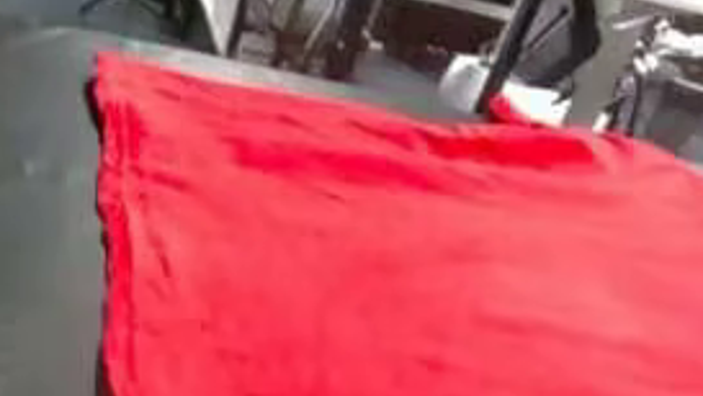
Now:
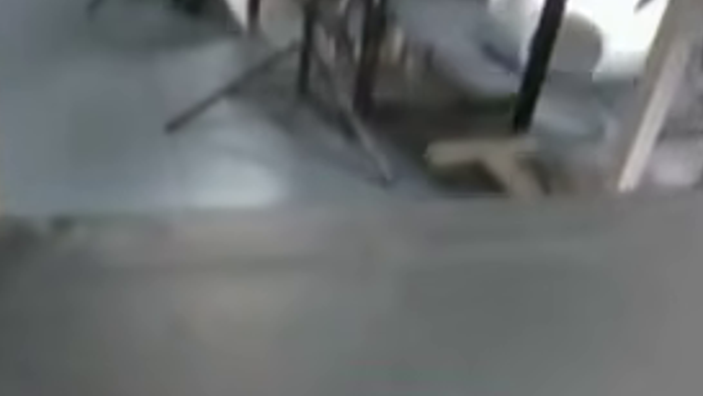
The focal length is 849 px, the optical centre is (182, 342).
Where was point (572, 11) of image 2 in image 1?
[509, 102]
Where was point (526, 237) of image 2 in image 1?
[376, 110]
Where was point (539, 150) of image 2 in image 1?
hidden
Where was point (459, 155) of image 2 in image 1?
hidden
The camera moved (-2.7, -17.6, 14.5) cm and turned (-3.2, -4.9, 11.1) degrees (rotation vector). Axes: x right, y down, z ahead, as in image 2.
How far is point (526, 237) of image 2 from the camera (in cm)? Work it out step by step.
Match in image 1: (376, 110)
Lens distortion: small
With the camera's turn undone = (376, 110) rotated by (3.2, 4.9, -11.1) degrees = (403, 11)
Shift in y = 11 - 237 = -226 px
Pixels from centre = 11 - 342 = -331 px
Depth = (focal length * move down - pixels from centre * move ahead) / shift = (849 * (-17.6) - (-331) * 14.5) / (-226) = (-14942.4 - (-4799.5)) / (-226) = -10142.9 / (-226) = 44.9 cm
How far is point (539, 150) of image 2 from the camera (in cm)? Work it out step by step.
Match in image 1: hidden, so can't triangulate
Depth ≈ 224.5 cm
